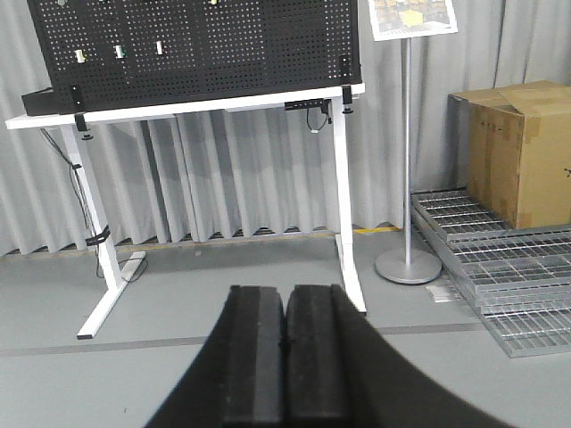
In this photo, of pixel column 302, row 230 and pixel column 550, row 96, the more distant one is pixel column 302, row 230.
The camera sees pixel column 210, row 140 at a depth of 2.16 m.
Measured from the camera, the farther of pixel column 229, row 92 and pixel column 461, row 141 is pixel column 461, row 141.
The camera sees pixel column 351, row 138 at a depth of 2.17 m.
